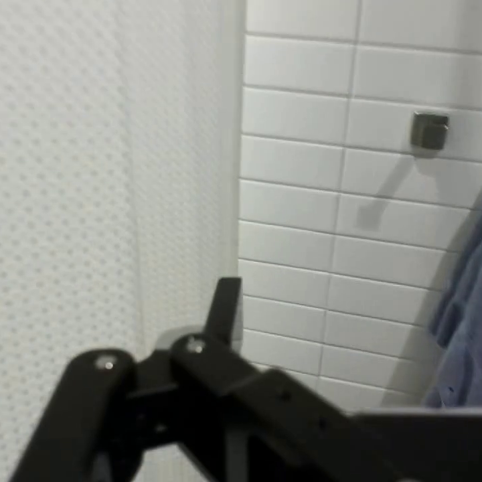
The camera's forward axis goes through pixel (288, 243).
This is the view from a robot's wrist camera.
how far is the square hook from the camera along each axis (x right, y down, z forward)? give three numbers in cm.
(24.2, -18.9, 83.2)

